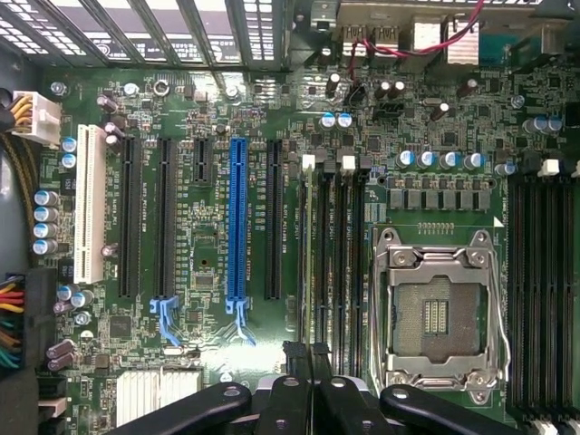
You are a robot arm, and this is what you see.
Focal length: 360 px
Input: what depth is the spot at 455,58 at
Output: 183mm.
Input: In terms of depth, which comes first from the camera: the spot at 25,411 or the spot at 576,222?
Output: The spot at 25,411.
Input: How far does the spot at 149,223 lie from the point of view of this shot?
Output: 205mm.
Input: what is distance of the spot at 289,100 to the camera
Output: 209mm.
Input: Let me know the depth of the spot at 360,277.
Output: 206mm.
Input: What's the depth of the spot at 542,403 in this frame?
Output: 207mm.
